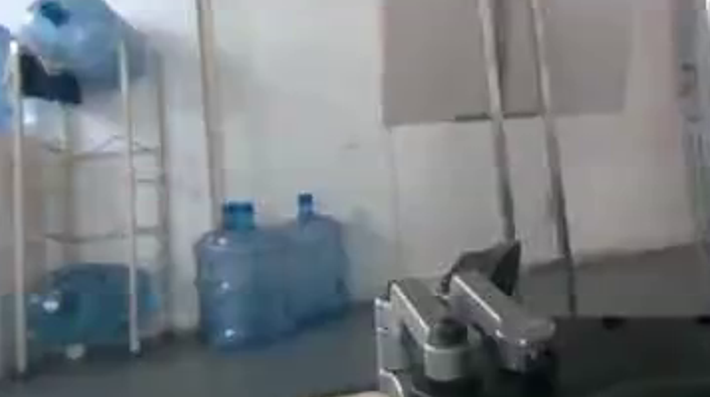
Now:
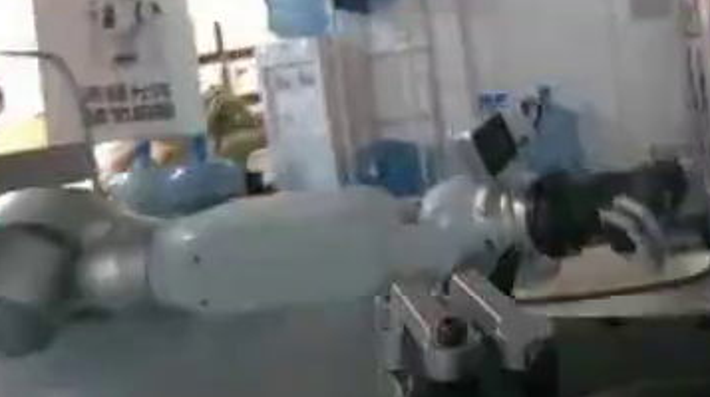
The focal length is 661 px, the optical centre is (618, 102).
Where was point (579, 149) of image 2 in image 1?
[345, 264]
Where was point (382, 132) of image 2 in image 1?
[80, 252]
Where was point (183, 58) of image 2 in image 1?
out of view
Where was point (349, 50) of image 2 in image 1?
[37, 151]
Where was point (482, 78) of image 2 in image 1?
[230, 185]
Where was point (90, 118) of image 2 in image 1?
out of view
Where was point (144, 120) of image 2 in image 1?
out of view
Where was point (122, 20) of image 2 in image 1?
out of view
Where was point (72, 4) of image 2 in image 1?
out of view
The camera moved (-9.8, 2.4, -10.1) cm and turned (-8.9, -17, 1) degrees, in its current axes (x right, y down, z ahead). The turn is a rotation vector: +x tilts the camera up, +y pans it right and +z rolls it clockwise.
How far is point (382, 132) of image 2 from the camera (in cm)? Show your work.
Match in image 1: (80, 252)
Lens distortion: too large to triangulate
Depth: about 321.6 cm
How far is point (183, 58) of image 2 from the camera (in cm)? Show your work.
Match in image 1: out of view, so can't triangulate
Depth: about 295.9 cm
